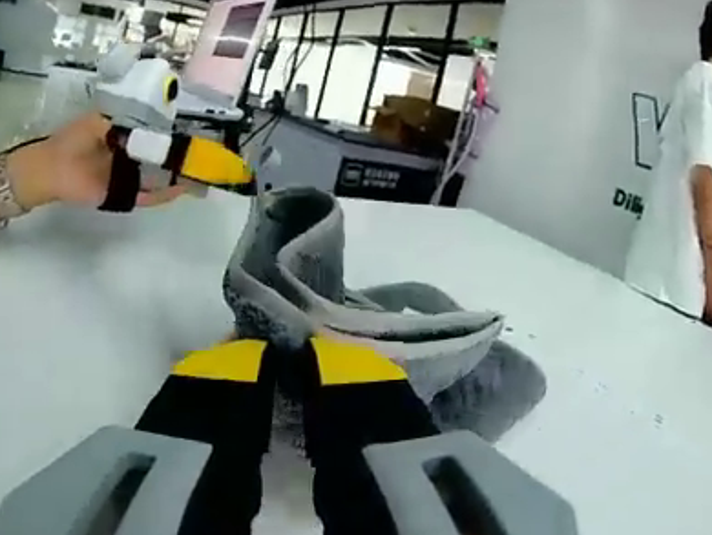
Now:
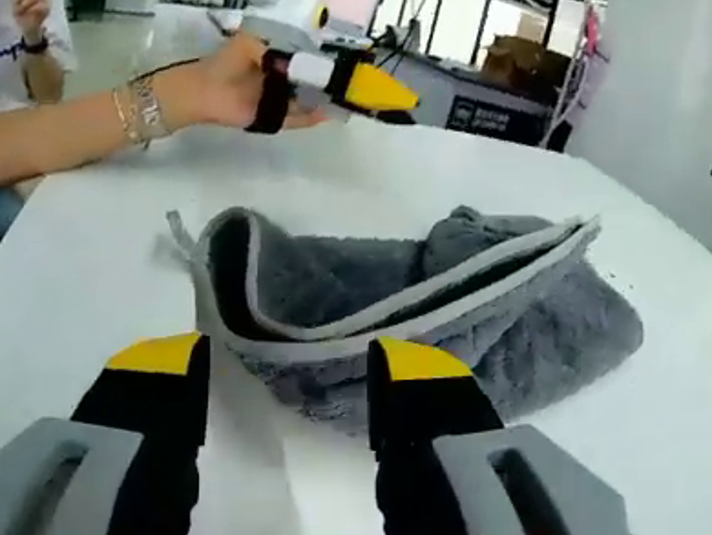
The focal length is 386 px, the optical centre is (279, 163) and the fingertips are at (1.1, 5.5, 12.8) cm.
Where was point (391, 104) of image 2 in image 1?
[234, 178]
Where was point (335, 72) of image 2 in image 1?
[171, 148]
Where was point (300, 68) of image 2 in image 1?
[139, 145]
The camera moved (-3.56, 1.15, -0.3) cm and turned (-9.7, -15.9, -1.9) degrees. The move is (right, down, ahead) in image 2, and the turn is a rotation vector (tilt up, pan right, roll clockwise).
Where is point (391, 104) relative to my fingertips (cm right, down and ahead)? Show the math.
Same point in image 1: (234, 178)
Lens distortion: too large to triangulate
Depth ~ 25.5 cm
Right of the camera ~ 7.7 cm
Down from the camera ~ -4.0 cm
From the fingertips = (right, down, depth) - fingertips = (7.7, -4.0, 25.5) - (1.1, 5.5, 12.8) = (6.6, -9.5, 12.7) cm
Between the fingers? no
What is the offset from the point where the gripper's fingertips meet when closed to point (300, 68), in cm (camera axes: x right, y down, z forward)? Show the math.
Same point in image 1: (139, 145)
Lens distortion: too large to triangulate
Depth ~ 28.1 cm
Right of the camera ~ 1.5 cm
Down from the camera ~ -7.1 cm
From the fingertips = (right, down, depth) - fingertips = (1.5, -7.1, 28.1) - (1.1, 5.5, 12.8) = (0.4, -12.6, 15.3) cm
Between the fingers? no
